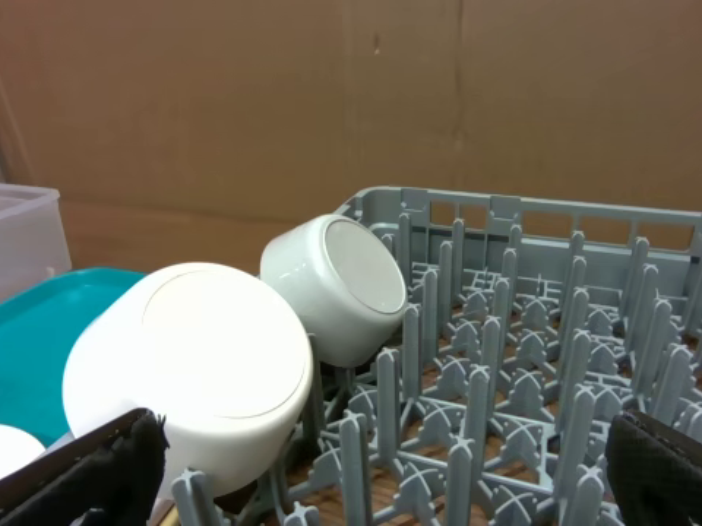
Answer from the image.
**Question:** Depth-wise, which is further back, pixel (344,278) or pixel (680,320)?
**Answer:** pixel (680,320)

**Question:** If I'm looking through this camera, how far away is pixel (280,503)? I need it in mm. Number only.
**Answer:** 271

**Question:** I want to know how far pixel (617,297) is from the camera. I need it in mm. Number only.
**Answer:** 444

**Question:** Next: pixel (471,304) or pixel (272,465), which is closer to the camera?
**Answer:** pixel (272,465)

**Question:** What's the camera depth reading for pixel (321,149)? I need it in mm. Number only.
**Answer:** 654

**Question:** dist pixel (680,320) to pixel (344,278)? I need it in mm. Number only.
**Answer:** 313

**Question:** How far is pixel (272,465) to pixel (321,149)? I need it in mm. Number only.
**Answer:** 472

